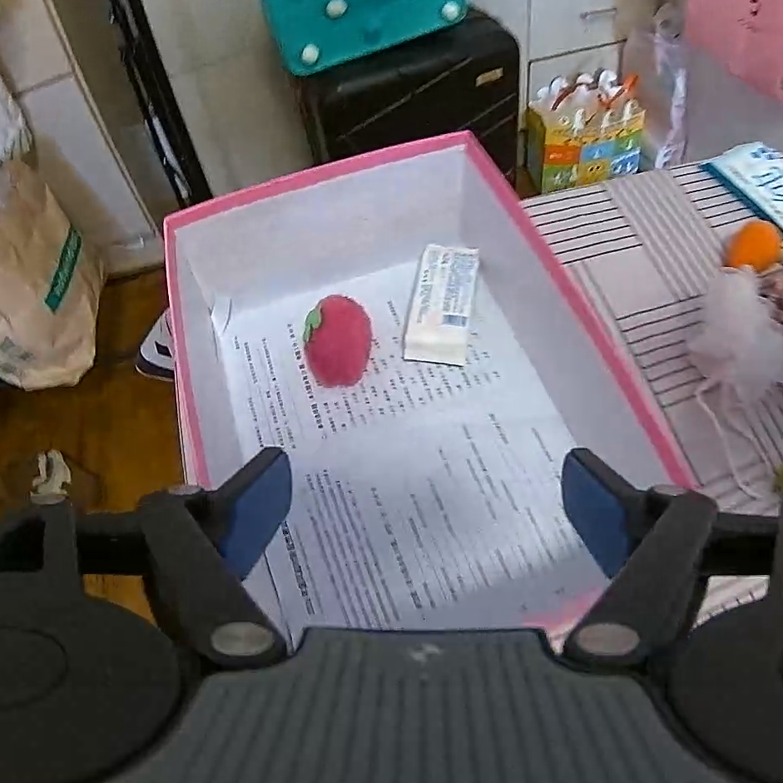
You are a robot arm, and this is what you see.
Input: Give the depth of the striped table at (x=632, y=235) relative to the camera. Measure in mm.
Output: 478 millimeters
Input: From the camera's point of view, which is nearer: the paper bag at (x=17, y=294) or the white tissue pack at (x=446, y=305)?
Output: The white tissue pack
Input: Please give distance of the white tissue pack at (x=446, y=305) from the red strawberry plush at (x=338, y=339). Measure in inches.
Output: 3.2 inches
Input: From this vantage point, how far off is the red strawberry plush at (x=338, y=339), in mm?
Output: 376 millimeters
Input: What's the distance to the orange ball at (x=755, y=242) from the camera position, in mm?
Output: 429 millimeters
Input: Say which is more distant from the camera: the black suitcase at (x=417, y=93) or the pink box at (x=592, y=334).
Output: The black suitcase
